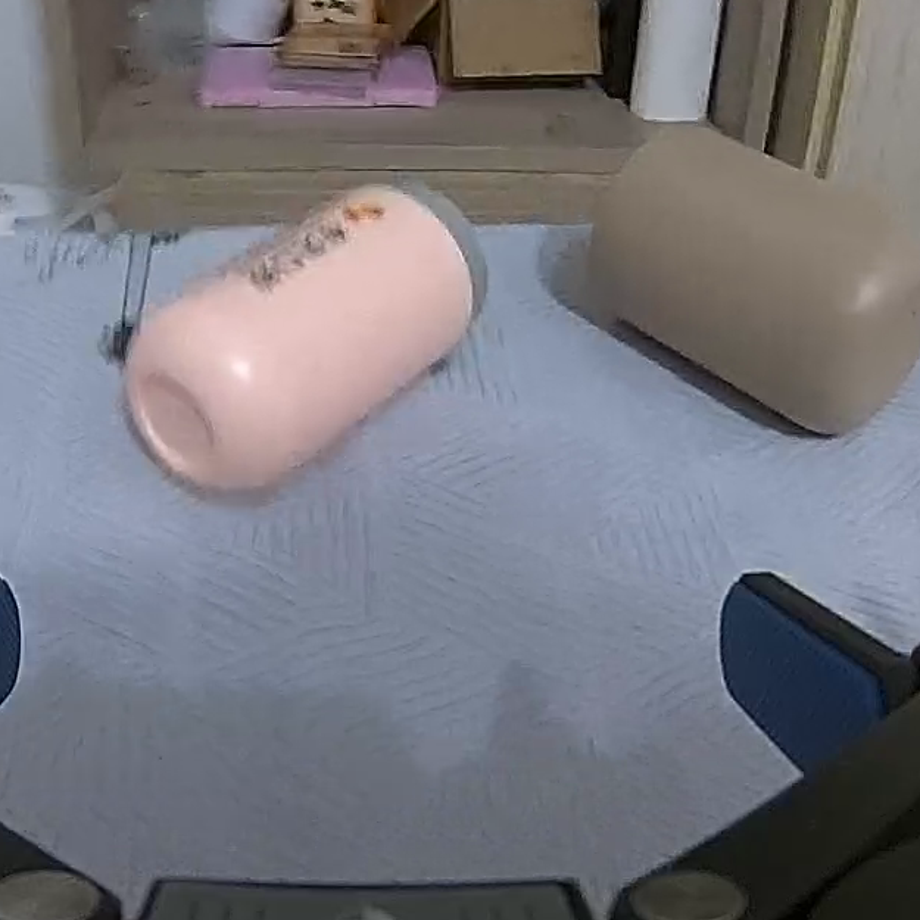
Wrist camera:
**I'm about to grab the pink cup at pixel (302,354). How wide is it? Tell me briefly.**
roughly 61 millimeters

**Give the pixel coordinates of a grey-clothed table.**
(493,596)

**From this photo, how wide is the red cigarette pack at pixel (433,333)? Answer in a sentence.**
This image doesn't seem to have a red cigarette pack in it.

**Quick one: depth of the taupe cup at pixel (766,295)? Tell me briefly.**
324 millimeters, roughly.

